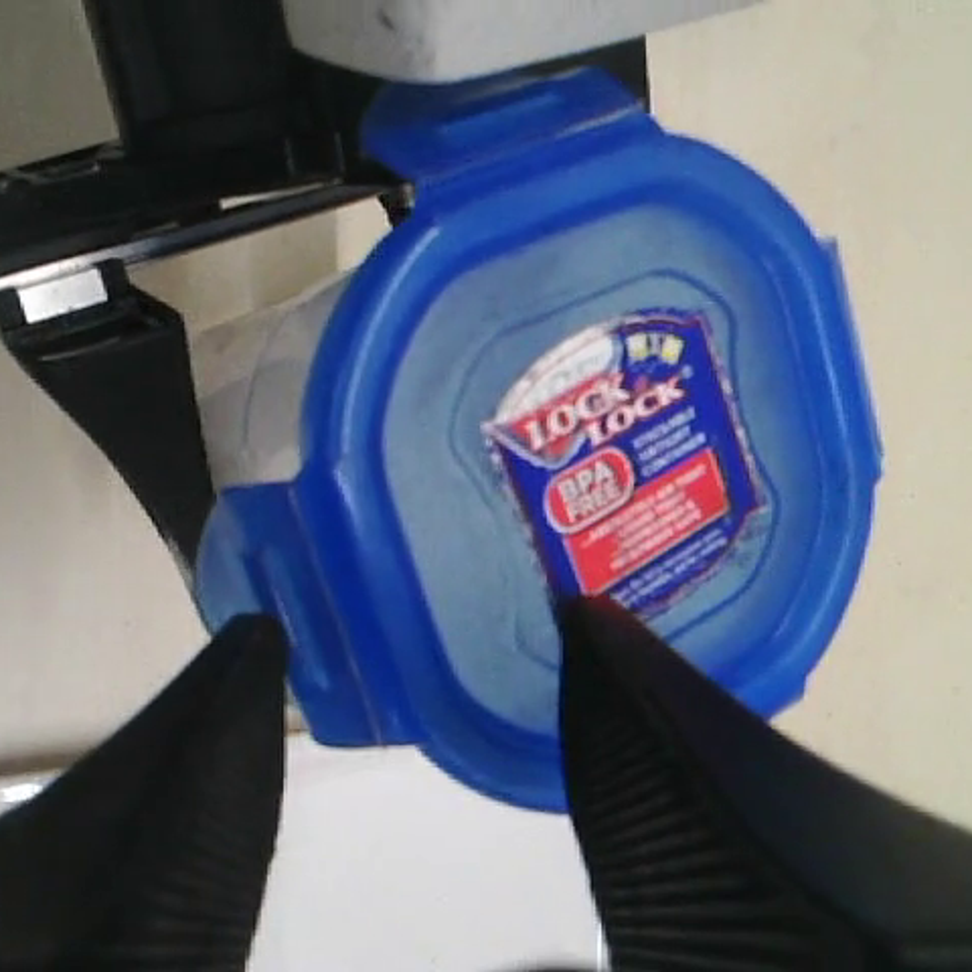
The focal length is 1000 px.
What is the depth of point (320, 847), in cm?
29.7
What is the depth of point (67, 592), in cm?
26.2
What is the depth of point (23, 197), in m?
0.140
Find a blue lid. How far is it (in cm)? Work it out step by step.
Position in the image: (588, 375)
Opposite edges: (447, 768), (693, 143)
Apparent span = √((693 - 447)² + (768 - 143)²) = 672 px
Real span ≈ 8.5 cm
Distance from the camera = focal length × real span / apparent span = 1000 × 8.5 / 672 = 12.6 cm
